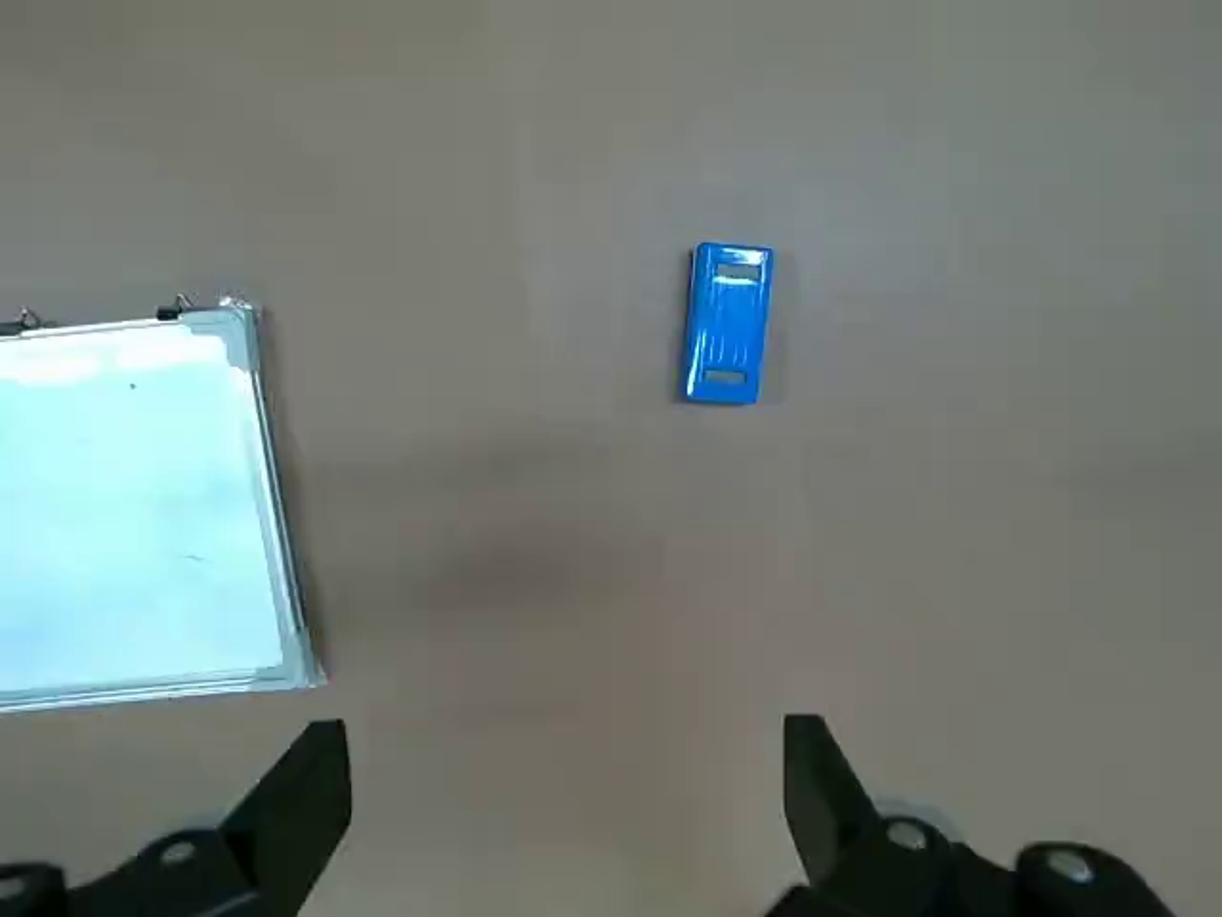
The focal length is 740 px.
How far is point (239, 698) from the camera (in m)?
0.595
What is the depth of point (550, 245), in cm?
53.4
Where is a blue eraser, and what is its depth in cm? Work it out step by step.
Location: (732, 276)
Edges: (720, 401), (734, 245)
Size in pixels = sqrt((734 - 720)**2 + (401 - 245)**2) = 157 px
True size ~ 10.7 cm
Depth = focal length * true size / size in pixels = 740 * 10.7 / 157 = 50.4 cm
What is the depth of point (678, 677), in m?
0.590
